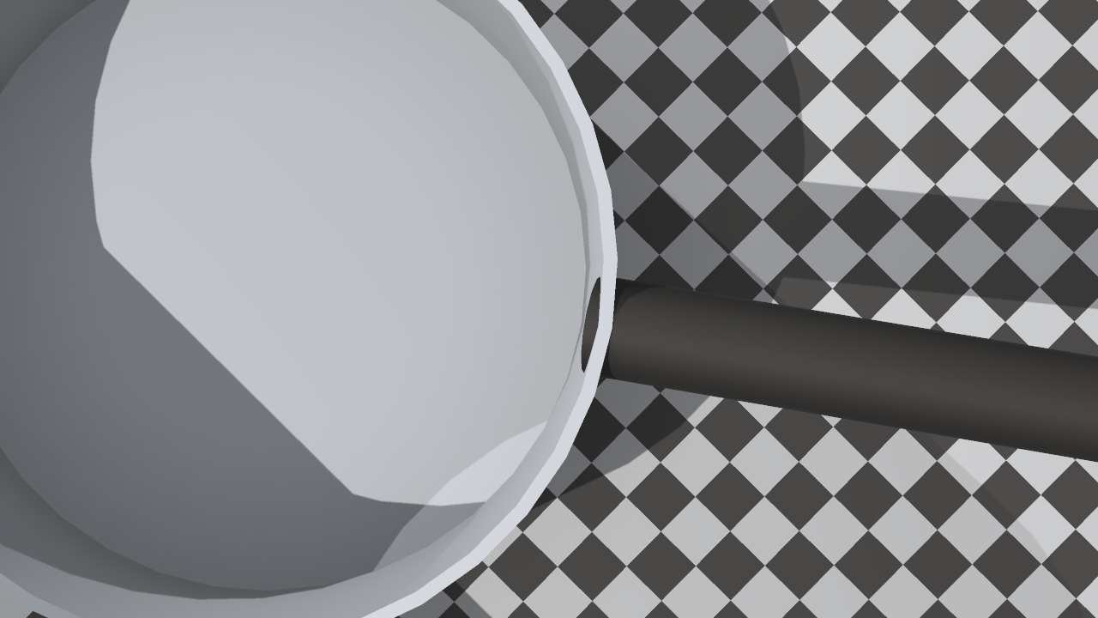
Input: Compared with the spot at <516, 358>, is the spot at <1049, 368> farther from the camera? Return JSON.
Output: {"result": false}
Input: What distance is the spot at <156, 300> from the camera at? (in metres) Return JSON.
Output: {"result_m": 0.669}
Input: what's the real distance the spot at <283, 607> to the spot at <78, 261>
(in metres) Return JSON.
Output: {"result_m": 0.105}
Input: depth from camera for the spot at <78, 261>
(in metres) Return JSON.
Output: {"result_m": 0.669}
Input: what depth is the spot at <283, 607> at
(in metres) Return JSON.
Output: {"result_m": 0.633}
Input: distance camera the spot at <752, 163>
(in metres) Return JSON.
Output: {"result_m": 0.673}
